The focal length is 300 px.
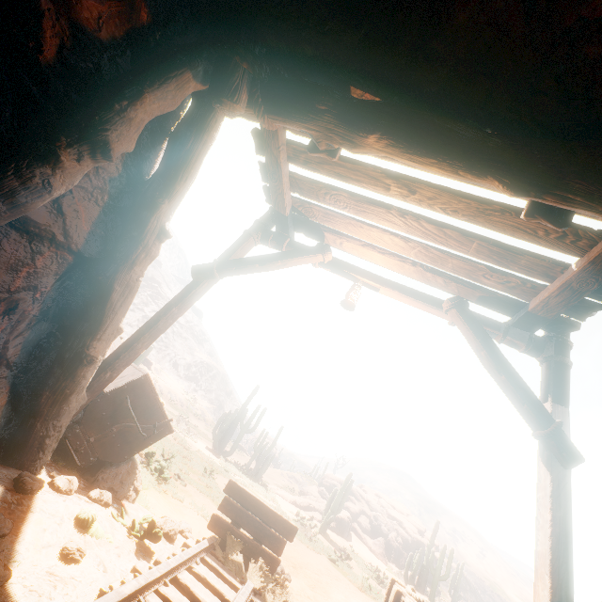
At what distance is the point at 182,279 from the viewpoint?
76.3 meters

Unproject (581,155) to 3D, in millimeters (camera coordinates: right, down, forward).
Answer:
(1915, -991, 2053)

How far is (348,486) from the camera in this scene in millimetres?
17828

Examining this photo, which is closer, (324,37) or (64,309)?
(324,37)

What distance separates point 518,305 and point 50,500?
18.1 feet

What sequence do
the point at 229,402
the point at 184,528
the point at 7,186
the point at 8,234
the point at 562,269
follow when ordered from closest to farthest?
the point at 7,186 < the point at 8,234 < the point at 562,269 < the point at 184,528 < the point at 229,402

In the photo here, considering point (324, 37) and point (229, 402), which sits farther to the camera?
point (229, 402)

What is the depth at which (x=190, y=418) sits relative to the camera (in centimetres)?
3231

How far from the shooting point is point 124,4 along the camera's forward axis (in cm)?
229

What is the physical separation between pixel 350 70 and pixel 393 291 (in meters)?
2.83

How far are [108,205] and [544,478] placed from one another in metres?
5.24

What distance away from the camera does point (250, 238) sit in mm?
5156

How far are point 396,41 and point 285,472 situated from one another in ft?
119

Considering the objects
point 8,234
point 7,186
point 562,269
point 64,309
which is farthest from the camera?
point 562,269

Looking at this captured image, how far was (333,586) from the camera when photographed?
852 centimetres

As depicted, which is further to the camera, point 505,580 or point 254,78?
point 505,580

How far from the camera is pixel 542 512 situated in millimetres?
3041

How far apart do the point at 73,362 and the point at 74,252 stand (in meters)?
1.09

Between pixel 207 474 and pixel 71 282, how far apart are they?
11371 millimetres

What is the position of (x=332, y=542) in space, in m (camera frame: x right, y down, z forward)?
(1.76, 13.45, 16.78)

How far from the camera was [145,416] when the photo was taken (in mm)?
4406

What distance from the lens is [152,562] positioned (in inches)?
123

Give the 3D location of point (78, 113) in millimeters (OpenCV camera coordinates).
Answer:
(-1651, -1393, 2234)
